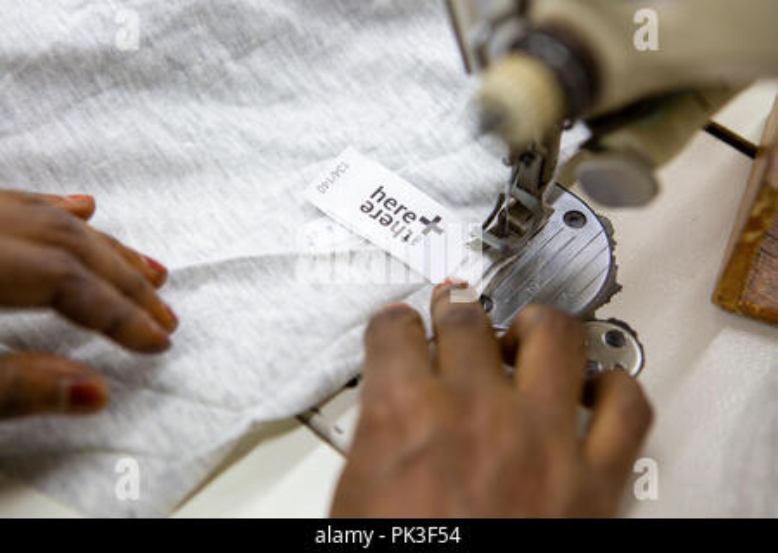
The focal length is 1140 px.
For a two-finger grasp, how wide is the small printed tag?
0.8 inches
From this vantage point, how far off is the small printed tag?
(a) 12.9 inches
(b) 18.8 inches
a
